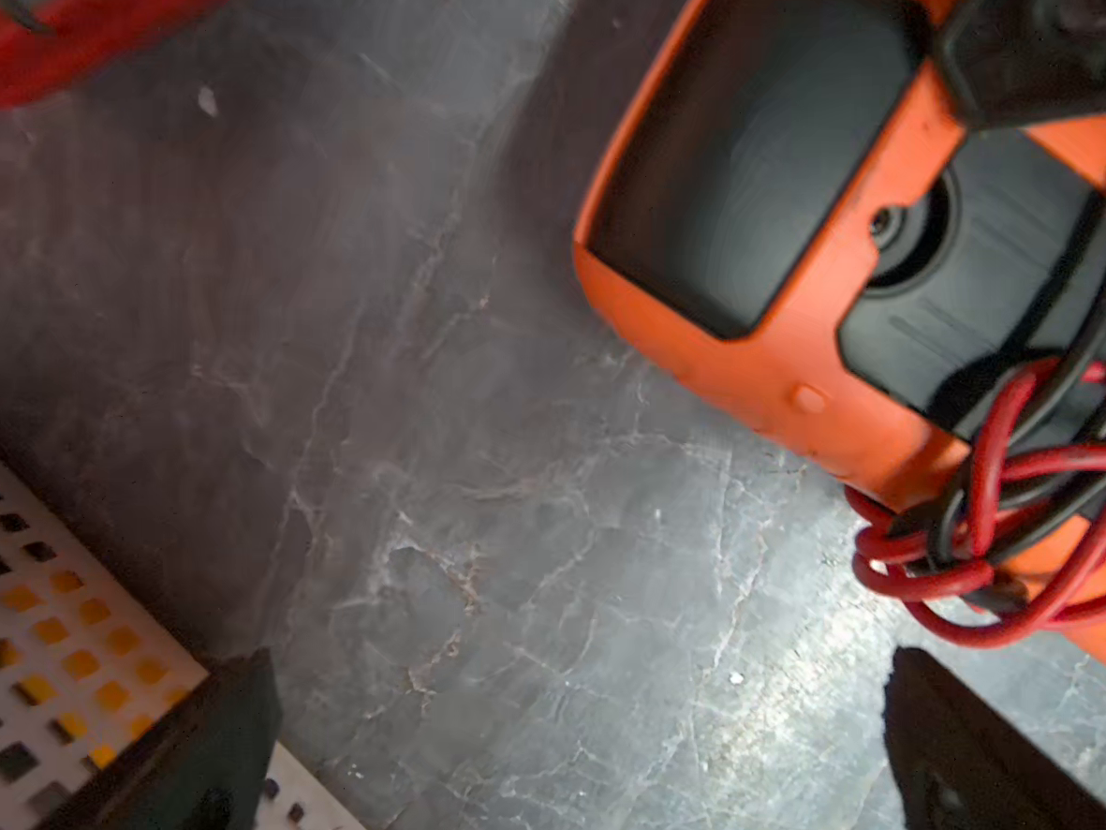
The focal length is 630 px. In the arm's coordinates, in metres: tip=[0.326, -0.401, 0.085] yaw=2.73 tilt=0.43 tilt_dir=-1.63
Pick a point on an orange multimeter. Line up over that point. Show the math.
Orange multimeter: at (803, 403)
Where the gripper would land: (617, 513)
Error right in the image ≈ 0.035 m
Error up in the image ≈ 0.037 m
Image right, in the arm's axes = (cos(yaw), sin(yaw)) = (cos(2.73), sin(2.73)) = (-0.916, 0.400)
Image up, in the arm's axes = (-sin(yaw), cos(yaw)) = (-0.400, -0.916)
Move = error right · image right + error up · image up = 0.035 · (-0.916, 0.400) + 0.037 · (-0.400, -0.916) = (-0.047, -0.020) m
Goal = tip + move = (0.326, -0.401) + (-0.047, -0.020) = (0.279, -0.421) m
Distance to move = √((-0.047)² + (-0.020)²) = 0.051 m
Already lined up (within 0.02 m)? 0.051 ≥ 0.02, so no
